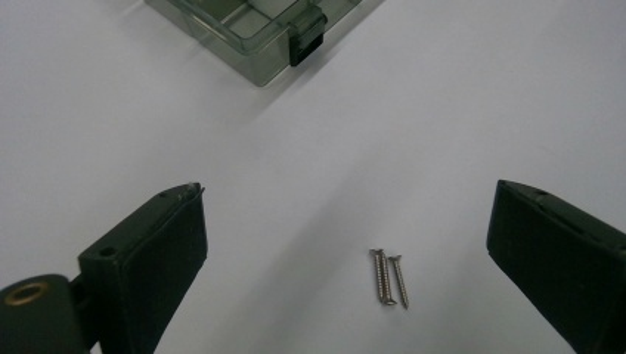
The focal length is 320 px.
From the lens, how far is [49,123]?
196 millimetres

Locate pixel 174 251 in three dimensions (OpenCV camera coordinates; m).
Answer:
(-0.033, 0.018, 0.076)

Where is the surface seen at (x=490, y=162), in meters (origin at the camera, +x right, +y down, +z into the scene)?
(0.097, -0.008, 0.174)

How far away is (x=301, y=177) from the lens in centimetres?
17.5

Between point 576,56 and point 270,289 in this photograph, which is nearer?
point 270,289

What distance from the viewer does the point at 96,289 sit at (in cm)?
5.7

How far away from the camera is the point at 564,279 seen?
70mm

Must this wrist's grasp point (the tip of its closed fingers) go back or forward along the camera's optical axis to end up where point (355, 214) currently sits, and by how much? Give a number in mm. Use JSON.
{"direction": "forward", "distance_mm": 52}

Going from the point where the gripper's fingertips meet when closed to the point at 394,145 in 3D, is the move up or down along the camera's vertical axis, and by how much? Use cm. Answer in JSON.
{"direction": "up", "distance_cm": 2.5}

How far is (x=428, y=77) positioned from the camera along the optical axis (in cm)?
19.7

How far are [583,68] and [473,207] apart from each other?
0.397 ft

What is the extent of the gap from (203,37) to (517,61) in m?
0.199

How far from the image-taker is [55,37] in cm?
22.3

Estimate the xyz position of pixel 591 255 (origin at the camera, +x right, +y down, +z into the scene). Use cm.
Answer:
(5.5, 1.6, 6.3)

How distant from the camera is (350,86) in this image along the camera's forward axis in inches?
7.76

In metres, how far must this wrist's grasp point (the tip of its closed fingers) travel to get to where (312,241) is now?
0.055

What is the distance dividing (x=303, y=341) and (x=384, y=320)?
0.038 m

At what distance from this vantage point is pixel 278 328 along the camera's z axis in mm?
147

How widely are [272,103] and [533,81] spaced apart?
0.159 metres

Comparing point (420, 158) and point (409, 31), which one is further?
point (409, 31)

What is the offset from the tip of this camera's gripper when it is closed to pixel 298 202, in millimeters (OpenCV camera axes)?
(-17, 6, 56)

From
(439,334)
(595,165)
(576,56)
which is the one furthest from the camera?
(576,56)

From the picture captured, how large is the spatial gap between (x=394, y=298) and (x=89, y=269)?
0.128m

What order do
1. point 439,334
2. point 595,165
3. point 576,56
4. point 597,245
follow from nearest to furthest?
point 597,245
point 439,334
point 595,165
point 576,56

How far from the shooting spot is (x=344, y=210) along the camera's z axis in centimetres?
16.7

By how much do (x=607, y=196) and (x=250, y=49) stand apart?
0.653 feet

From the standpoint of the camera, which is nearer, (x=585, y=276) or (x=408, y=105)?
(x=585, y=276)
